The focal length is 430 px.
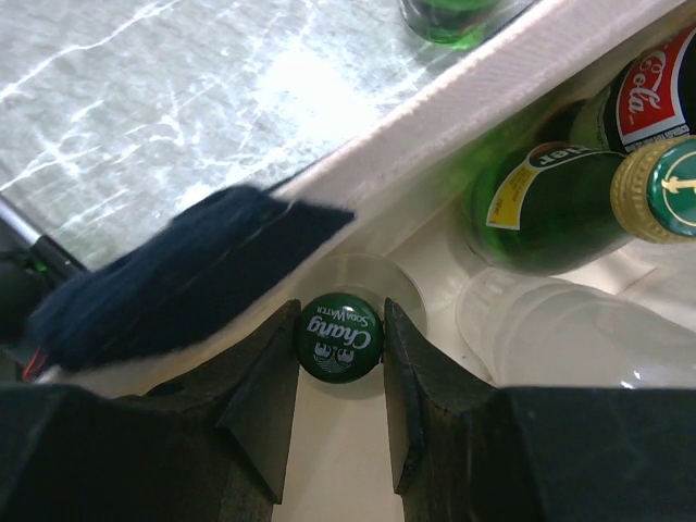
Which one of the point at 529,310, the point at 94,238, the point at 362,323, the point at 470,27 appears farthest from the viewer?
the point at 94,238

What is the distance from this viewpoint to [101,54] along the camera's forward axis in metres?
0.30

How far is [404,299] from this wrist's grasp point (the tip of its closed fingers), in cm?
3.3

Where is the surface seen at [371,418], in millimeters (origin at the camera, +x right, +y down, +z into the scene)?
(1, 12, 32)

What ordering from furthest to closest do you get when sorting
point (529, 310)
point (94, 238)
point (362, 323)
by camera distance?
point (94, 238), point (529, 310), point (362, 323)

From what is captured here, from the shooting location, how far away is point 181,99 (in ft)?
0.99

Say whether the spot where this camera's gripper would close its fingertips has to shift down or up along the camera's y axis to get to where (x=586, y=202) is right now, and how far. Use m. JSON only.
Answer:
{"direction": "up", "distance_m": 0.037}

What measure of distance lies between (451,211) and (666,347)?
175mm

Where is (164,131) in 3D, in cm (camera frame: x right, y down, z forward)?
(-13.8, -9.2, 30.5)

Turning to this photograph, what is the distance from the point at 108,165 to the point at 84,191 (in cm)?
2.7

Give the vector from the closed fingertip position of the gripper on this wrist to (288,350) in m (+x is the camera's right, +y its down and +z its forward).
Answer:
(-0.010, 0.003, -0.052)

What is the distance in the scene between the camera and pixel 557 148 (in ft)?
0.57

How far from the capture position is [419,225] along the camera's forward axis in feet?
0.95

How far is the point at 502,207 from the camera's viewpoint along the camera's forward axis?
0.610ft

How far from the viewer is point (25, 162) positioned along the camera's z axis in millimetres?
315

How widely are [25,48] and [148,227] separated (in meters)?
0.16

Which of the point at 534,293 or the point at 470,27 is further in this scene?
the point at 470,27

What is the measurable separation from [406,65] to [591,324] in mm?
216

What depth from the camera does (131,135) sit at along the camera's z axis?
12.10 inches

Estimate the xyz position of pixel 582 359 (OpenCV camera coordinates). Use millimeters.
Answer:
(73, 33, 137)

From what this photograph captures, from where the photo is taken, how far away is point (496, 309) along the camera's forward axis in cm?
21.3

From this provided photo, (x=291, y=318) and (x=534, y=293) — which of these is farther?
(x=534, y=293)

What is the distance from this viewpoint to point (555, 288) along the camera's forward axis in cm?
18.6

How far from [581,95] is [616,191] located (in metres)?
0.16

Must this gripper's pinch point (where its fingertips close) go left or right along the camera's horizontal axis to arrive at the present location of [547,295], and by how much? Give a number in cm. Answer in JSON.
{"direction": "right", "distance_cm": 8.7}

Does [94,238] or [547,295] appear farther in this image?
[94,238]

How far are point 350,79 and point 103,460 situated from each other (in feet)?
0.97
